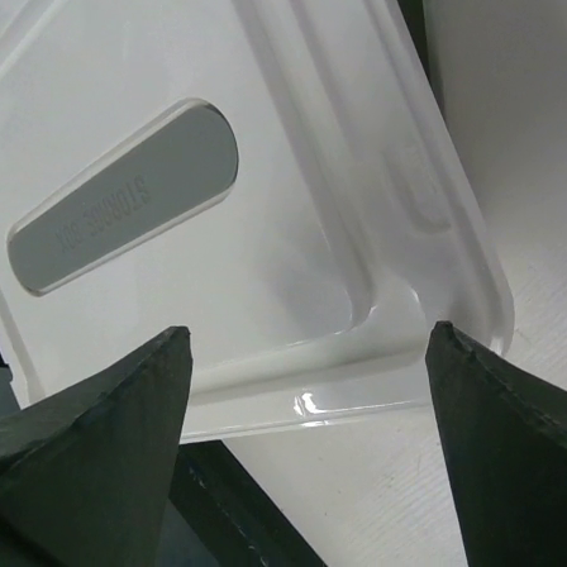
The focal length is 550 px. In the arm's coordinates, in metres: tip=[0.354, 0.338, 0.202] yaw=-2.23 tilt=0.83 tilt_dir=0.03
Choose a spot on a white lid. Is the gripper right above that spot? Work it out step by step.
White lid: pixel (311, 262)
Where the gripper would land: (348, 305)
Offset right in the image: about -0.013 m
Offset up in the image: about 0.012 m
Image right, in the arm's axes = (cos(yaw), sin(yaw)) = (cos(-2.23), sin(-2.23)) = (-0.612, -0.790)
Image up, in the arm's axes = (-sin(yaw), cos(yaw)) = (0.790, -0.612)
Move = offset right * image right + offset up * image up = -0.013 * (-0.612, -0.790) + 0.012 * (0.790, -0.612) = (0.017, 0.003) m
Target = tip + move = (0.354, 0.338) + (0.017, 0.003) = (0.371, 0.341) m
Distance to move = sqrt(0.017^2 + 0.003^2) = 0.017 m
Lined up (within 0.02 m)? 0.017 < 0.02, so yes
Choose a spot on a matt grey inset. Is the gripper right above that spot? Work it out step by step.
Matt grey inset: pixel (174, 174)
Where the gripper would land: (348, 305)
Offset right in the image: about -0.071 m
Offset up in the image: about 0.036 m
Image right, in the arm's axes = (cos(yaw), sin(yaw)) = (cos(-2.23), sin(-2.23)) = (-0.612, -0.790)
Image up, in the arm's axes = (-sin(yaw), cos(yaw)) = (0.790, -0.612)
Move = offset right * image right + offset up * image up = -0.071 * (-0.612, -0.790) + 0.036 * (0.790, -0.612) = (0.072, 0.034) m
Target = tip + move = (0.354, 0.338) + (0.072, 0.034) = (0.426, 0.372) m
Distance to move = sqrt(0.072^2 + 0.034^2) = 0.080 m
Lined up (within 0.02 m)? 0.080 >= 0.02, so no
